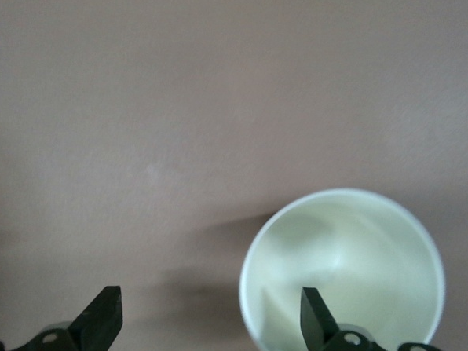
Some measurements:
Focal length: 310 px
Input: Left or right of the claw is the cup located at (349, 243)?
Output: right
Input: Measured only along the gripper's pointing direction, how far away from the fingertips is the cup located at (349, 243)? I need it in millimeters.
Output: Still 28 mm.
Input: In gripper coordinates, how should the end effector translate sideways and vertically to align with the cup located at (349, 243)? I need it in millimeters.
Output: Move the gripper 85 mm right and 25 mm up.
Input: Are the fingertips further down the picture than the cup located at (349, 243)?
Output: Yes.
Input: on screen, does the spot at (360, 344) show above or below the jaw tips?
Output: The spot at (360, 344) appears below the jaw tips in the photo.
